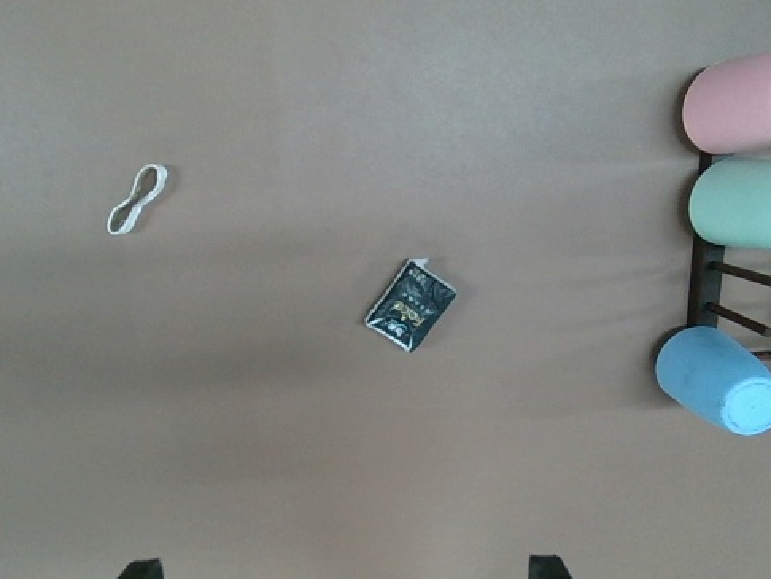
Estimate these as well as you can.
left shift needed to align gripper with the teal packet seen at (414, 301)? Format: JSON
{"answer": false}
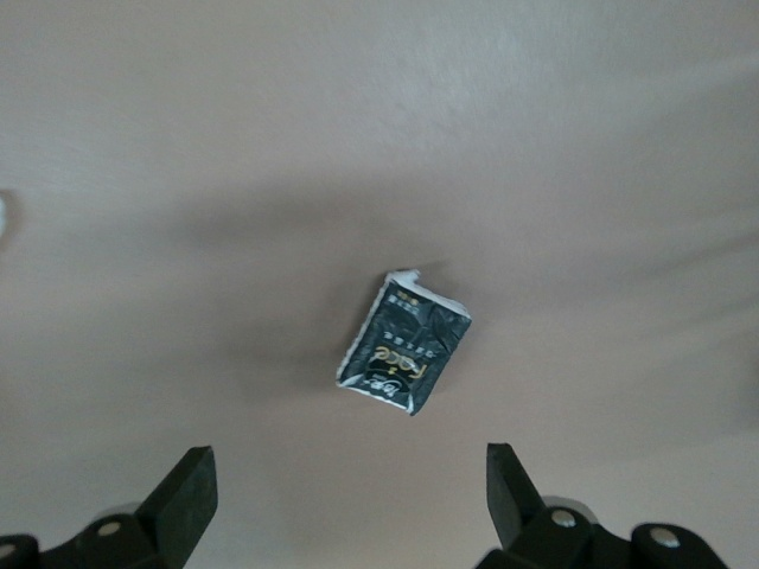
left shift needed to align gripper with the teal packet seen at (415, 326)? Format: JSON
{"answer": false}
